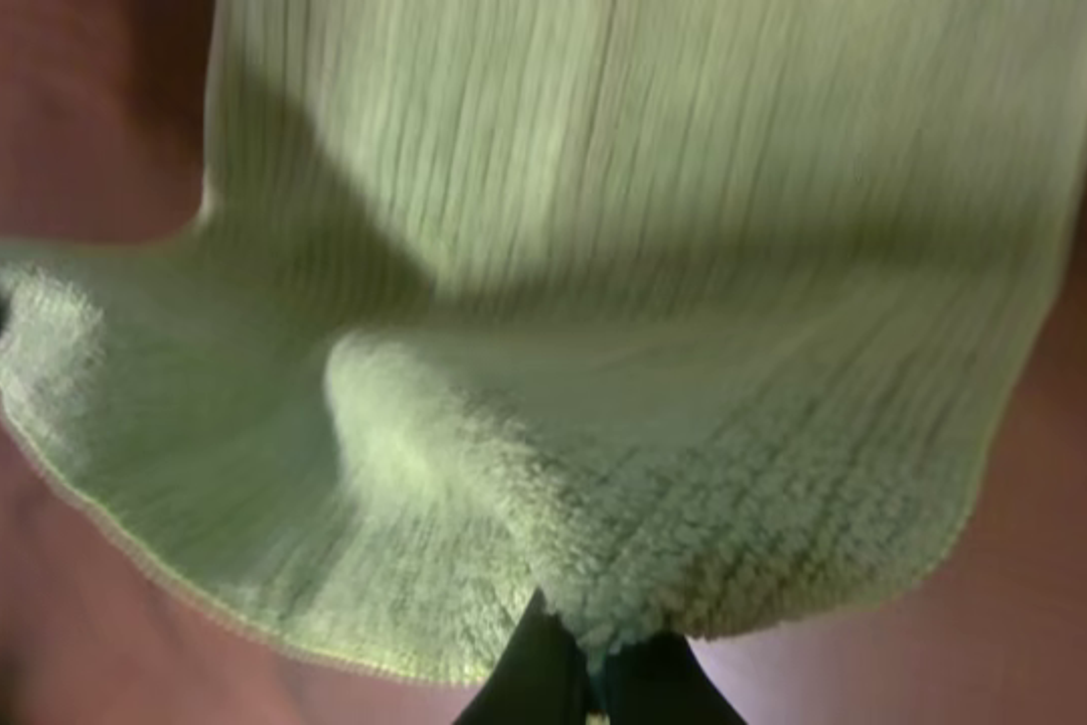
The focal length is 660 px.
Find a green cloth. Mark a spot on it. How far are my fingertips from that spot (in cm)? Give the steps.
Where the fingertips would meet: pixel (582, 599), depth ≈ 9.5 cm
Green cloth: pixel (574, 331), depth ≈ 18.8 cm
Forward = object depth - fingertip depth = 18.8 - 9.5 = 9.3 cm
Right of the fingertips ≈ -0.2 cm
Down from the fingertips ≈ -4.3 cm
Straight-line distance = √(forward² + right² + down²) = √(9.3² + (-0.2)² + (-4.3)²) = 10.2 cm
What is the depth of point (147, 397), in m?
0.188
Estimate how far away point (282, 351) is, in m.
0.219
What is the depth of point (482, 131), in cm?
21.1
